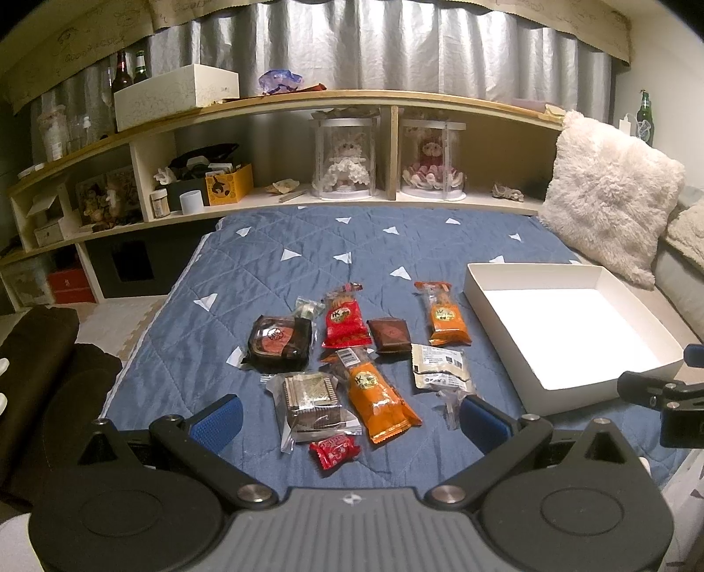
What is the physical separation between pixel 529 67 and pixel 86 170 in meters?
1.713

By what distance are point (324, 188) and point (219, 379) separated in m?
0.643

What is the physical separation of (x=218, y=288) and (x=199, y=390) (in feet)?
0.710

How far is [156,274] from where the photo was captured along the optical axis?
3.098ft

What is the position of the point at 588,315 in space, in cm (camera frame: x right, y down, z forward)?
(42.6, -1.1, 47.8)

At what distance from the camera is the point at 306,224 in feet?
2.311

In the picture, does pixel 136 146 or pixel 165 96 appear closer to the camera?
pixel 165 96

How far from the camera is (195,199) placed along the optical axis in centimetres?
81.9

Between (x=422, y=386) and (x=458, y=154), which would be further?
(x=458, y=154)

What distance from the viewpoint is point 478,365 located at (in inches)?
15.90

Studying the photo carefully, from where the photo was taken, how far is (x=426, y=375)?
1.220 feet

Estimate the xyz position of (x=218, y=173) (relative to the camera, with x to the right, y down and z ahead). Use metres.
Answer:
(-0.376, -0.420, 0.814)

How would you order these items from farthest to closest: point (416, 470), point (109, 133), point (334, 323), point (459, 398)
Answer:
1. point (109, 133)
2. point (334, 323)
3. point (459, 398)
4. point (416, 470)

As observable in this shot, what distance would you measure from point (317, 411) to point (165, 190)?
86.1 cm

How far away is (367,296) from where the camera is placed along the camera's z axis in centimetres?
51.8

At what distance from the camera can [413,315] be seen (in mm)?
489

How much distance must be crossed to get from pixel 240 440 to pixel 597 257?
2.786 ft

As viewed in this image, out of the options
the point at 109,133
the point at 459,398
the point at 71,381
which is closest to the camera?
the point at 459,398

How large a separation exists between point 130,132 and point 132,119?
50 mm

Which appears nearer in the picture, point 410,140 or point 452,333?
point 452,333

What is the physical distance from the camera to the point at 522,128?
0.888 m

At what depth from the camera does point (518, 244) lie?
663 millimetres

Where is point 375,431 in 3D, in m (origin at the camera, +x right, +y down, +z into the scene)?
(0.025, 0.107, 0.309)
